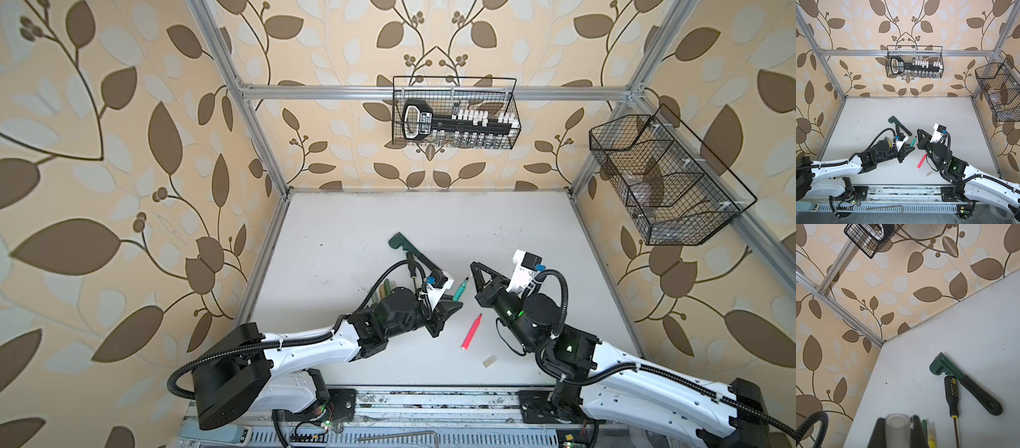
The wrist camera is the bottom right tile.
By my estimate, the cap at [897, 442] is 95 millimeters from the camera.
In the real scene, the cap at [897, 442] and point [886, 336] are separated by 842 millimeters, point to point.
Behind point [922, 417], at a greater camera distance, sits point [982, 288], by 162 millimeters.
